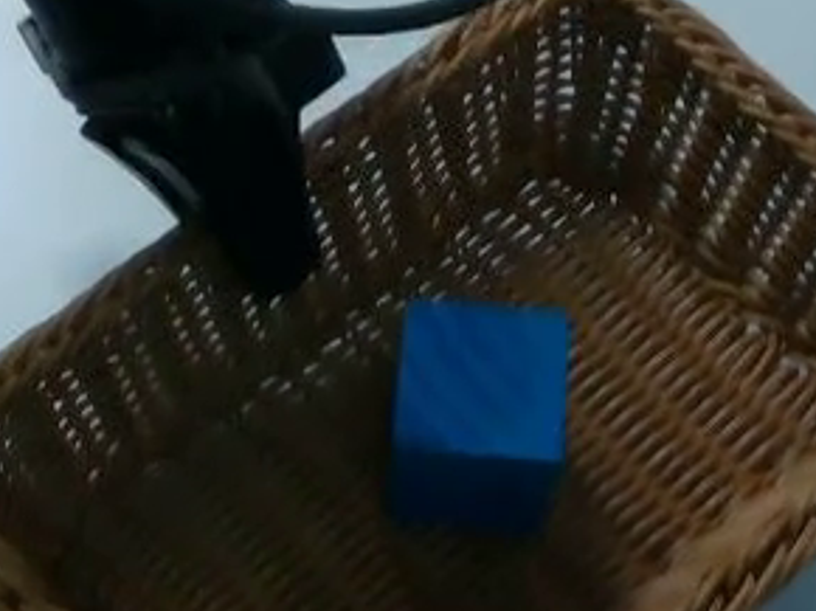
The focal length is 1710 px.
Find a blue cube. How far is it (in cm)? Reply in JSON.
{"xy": [482, 409], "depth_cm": 50.3}
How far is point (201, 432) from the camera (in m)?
0.559
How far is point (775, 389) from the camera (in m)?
0.577
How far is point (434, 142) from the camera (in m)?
0.569
